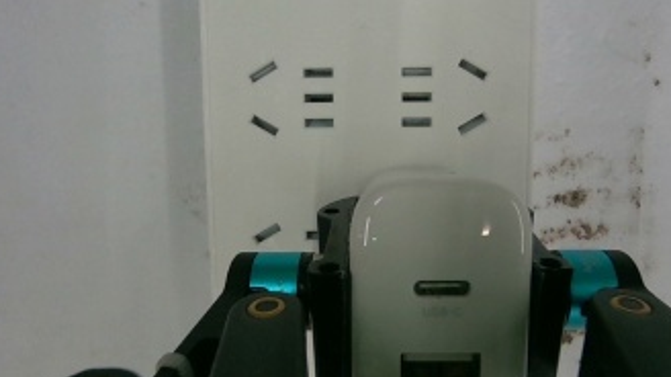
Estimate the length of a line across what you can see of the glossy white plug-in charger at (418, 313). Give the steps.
True size ~ 3.1 cm
Edges: (352, 313), (528, 313)
Size in the image = 528 - 352 = 176 px
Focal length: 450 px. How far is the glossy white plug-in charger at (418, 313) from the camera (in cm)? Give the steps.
Distance from the camera = focal length * true size / size in the image = 450 * 3.1 / 176 = 7.9 cm
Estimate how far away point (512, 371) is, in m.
0.080
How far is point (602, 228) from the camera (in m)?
0.143
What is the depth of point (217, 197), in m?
0.117
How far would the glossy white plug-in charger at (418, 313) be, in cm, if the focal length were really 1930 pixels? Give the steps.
Distance from the camera = focal length * true size / size in the image = 1930 * 3.1 / 176 = 34.0 cm
